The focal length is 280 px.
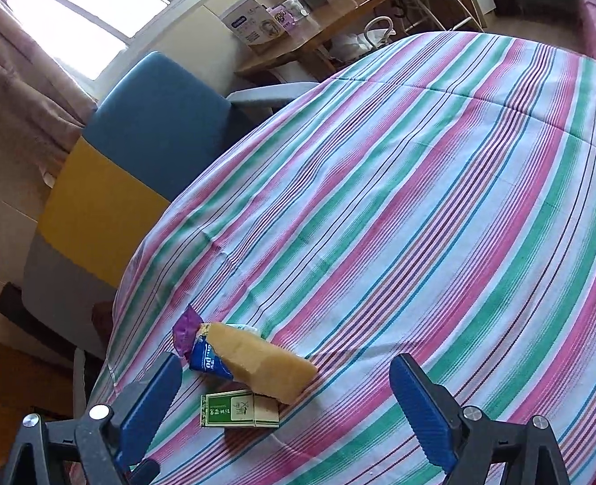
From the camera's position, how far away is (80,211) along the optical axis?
69.2 centimetres

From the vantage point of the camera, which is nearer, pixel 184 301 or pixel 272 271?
pixel 272 271

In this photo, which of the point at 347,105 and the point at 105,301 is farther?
the point at 105,301

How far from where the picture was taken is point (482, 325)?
139mm

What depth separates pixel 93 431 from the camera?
0.155 feet

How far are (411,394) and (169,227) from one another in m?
0.391

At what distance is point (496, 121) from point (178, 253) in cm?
42.5

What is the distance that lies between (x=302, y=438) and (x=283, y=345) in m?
0.083

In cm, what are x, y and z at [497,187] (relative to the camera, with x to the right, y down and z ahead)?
(15.9, -4.9, 17.5)

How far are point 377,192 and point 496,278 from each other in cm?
13.3

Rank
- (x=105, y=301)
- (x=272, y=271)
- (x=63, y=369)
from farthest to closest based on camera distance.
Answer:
1. (x=63, y=369)
2. (x=105, y=301)
3. (x=272, y=271)

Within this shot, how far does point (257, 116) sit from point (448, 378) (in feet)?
2.869

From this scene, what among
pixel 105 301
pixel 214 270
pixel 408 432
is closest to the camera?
pixel 408 432

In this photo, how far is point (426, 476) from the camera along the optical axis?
0.345 ft

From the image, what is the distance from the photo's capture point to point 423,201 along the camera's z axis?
0.698 ft

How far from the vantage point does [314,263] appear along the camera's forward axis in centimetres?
25.1

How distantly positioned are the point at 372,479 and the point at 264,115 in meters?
0.923

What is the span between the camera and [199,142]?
30.86 inches

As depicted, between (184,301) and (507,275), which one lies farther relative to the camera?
(184,301)

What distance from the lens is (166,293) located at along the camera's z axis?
1.205ft

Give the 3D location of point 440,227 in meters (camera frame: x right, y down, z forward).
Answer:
(0.110, -0.014, 0.193)

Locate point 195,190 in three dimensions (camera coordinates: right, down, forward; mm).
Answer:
(-157, -84, 400)

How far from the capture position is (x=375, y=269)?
0.688 ft
